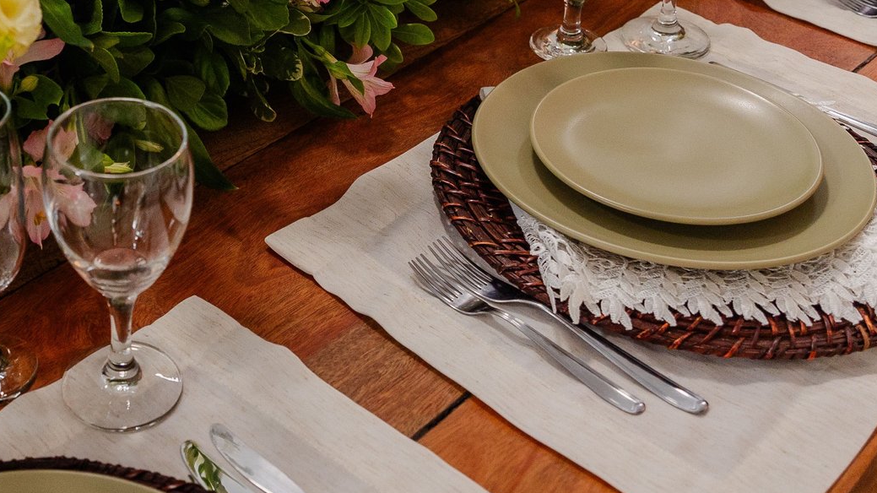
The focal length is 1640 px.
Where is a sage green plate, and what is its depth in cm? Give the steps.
Position in the image: (654, 235)
Opposite edges: (473, 138), (874, 213)
Apparent size = sqrt((874 - 473)^2 + (213 - 138)^2) = 408 px
Real size: about 25.6 cm
Distance from the camera = focal length * real size / apparent size = 1640 * 25.6 / 408 = 102.9 cm
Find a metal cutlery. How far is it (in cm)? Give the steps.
Position in the image: (515, 298)
Opposite edges: (430, 247), (705, 412)
Apparent size = sqrt((705 - 430)^2 + (412 - 247)^2) = 321 px
Real size: about 19.5 cm
Distance from the camera = focal length * real size / apparent size = 1640 * 19.5 / 321 = 99.6 cm
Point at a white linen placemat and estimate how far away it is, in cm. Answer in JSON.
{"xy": [749, 401], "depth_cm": 92.3}
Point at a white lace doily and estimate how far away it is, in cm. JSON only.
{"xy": [753, 294], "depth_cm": 97.7}
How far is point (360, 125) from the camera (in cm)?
117.3
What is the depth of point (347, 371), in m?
0.948
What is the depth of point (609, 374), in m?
0.941
